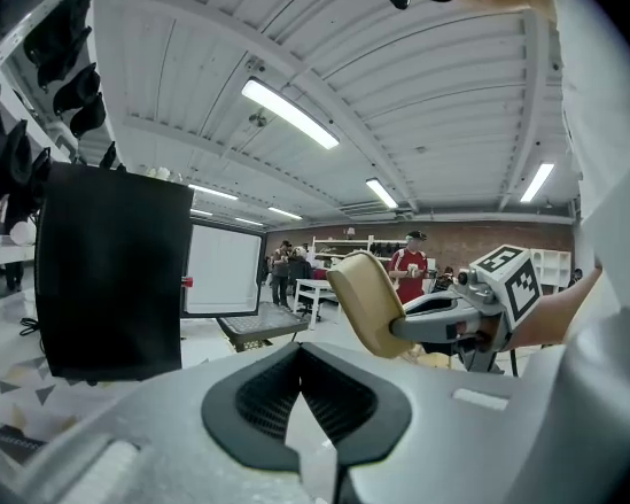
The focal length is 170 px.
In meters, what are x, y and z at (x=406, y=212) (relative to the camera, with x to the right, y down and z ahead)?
(2.324, -0.992, 4.129)

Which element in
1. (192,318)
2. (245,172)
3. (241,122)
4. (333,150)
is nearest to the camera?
(192,318)

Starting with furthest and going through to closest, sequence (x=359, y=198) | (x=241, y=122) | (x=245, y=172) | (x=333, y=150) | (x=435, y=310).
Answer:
(x=359, y=198)
(x=245, y=172)
(x=333, y=150)
(x=241, y=122)
(x=435, y=310)

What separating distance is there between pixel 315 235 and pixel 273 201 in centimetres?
163.9

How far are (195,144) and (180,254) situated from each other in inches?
118.07

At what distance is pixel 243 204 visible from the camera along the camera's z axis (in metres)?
4.920

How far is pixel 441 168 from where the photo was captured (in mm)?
2480

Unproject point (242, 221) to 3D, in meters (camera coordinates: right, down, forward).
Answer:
(-2.363, -1.041, 5.363)

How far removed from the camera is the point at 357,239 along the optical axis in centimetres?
491.2

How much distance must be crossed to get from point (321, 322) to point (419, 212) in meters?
3.517

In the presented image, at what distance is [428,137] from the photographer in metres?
1.900

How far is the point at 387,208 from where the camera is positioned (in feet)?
14.052

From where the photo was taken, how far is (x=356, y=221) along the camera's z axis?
5.053 m

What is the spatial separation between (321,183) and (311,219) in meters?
1.719

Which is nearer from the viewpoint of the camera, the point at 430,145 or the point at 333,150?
the point at 430,145

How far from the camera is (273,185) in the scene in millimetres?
4080

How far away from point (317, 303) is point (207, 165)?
3.646 meters

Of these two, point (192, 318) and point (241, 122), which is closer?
point (192, 318)

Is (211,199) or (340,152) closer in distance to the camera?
(340,152)

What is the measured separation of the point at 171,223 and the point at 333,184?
3.892 metres

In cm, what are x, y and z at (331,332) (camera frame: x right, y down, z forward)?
(29.4, 138.9, 282.9)

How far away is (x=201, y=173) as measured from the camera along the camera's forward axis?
137.21 inches

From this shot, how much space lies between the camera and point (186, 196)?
326mm
